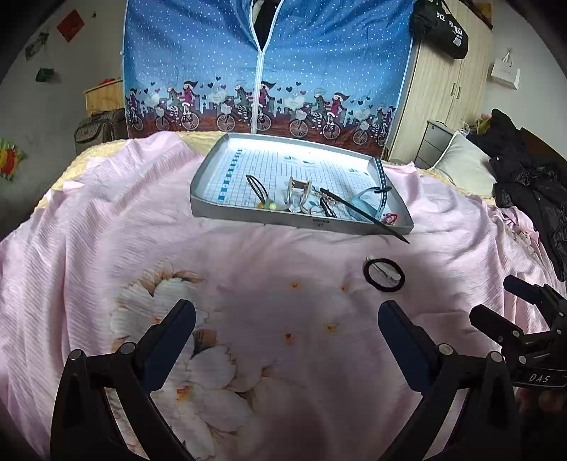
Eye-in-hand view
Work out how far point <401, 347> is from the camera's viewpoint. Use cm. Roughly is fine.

7 centimeters.

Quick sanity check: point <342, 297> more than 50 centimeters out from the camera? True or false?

False.

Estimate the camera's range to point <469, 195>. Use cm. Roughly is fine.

55 centimeters.

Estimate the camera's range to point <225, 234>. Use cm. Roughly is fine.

27 centimeters.

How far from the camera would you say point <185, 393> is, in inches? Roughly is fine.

4 inches.

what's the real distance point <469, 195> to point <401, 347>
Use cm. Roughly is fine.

79 centimeters.

